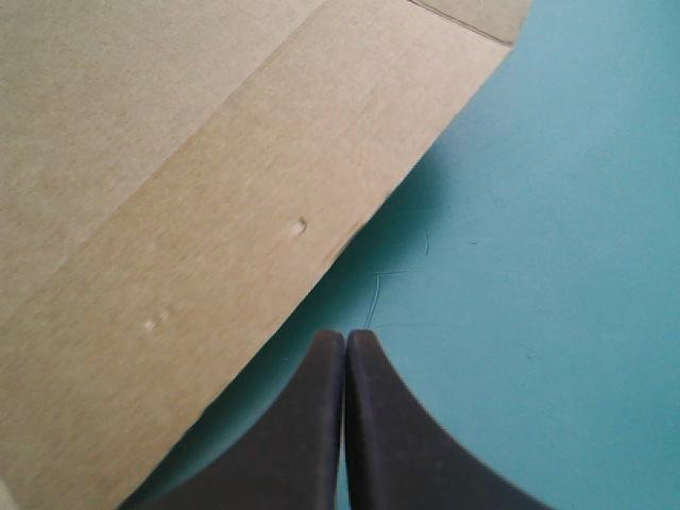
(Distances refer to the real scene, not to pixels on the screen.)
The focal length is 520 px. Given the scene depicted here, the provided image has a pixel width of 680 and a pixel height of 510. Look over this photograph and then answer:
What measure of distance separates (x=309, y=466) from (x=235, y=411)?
16.7cm

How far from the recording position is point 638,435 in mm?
225

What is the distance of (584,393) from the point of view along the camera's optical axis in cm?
23.3

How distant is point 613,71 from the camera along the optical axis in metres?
0.346

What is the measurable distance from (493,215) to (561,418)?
10.5 cm

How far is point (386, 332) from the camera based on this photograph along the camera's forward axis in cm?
24.3

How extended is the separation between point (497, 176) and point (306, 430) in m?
0.244

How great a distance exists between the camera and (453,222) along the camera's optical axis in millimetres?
278

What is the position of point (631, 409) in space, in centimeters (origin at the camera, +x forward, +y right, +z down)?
(23.1, 12.7, 7.8)

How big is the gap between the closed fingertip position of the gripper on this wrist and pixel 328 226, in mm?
85

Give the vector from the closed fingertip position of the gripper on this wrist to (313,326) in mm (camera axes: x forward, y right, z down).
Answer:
(121, -13, 13)

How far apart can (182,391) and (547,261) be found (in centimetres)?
18.5

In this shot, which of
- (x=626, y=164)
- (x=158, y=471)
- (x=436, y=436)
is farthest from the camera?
(x=626, y=164)

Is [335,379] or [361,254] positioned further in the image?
[361,254]

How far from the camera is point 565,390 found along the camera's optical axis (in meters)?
0.234

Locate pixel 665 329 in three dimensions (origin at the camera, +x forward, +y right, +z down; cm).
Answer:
(25.1, 15.5, 4.7)

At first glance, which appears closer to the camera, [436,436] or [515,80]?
[436,436]

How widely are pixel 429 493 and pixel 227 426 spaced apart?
0.175 metres

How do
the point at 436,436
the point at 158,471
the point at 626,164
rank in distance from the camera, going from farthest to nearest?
the point at 626,164
the point at 158,471
the point at 436,436

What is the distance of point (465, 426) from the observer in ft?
0.731

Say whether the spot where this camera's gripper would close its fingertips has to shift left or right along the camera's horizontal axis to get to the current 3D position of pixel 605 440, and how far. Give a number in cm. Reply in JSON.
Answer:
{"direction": "right", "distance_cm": 11.1}

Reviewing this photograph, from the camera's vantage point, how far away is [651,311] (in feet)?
0.838

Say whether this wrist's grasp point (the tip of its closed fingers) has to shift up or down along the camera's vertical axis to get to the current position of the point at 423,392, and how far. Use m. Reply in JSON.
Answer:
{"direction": "down", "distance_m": 0.039}

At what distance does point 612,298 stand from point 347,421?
205mm

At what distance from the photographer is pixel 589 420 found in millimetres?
227

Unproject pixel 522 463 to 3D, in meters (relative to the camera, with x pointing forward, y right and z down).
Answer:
(0.216, 0.075, 0.095)
